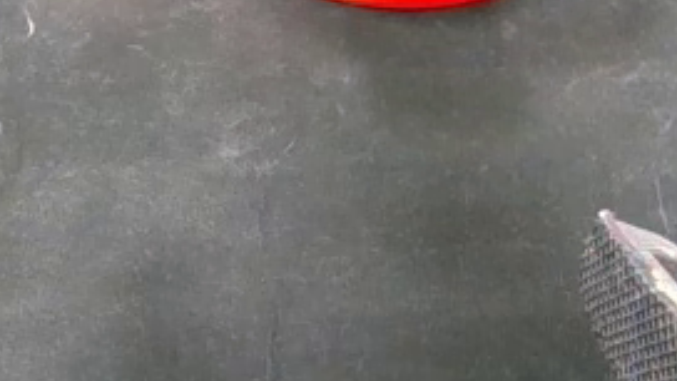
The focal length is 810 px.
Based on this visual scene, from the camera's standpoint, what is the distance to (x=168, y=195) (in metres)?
0.210

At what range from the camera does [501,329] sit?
20.4cm

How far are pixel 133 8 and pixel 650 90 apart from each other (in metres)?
0.150

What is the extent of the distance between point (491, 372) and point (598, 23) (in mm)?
115

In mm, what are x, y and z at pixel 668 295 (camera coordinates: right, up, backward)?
(41, -14, -107)

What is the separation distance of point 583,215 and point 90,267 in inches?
5.07

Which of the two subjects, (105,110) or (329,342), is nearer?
(329,342)

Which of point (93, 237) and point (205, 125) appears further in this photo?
point (205, 125)

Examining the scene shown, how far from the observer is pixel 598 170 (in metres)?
0.231

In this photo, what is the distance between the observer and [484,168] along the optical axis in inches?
8.91

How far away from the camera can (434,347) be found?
20.0 centimetres

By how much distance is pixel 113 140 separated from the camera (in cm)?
21.5

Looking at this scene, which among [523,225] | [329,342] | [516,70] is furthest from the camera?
[516,70]

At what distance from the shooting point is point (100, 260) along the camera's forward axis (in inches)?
7.79

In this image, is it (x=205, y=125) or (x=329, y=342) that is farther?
(x=205, y=125)

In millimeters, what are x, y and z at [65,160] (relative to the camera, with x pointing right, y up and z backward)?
(-73, 8, -211)

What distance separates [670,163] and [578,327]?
5.8cm

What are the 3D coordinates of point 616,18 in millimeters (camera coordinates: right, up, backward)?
(80, 49, -258)

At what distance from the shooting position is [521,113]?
237mm

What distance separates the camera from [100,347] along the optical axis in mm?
187

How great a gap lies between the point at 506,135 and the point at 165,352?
11.1 centimetres

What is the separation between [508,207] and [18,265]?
0.421ft

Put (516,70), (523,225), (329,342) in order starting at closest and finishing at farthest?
(329,342) < (523,225) < (516,70)
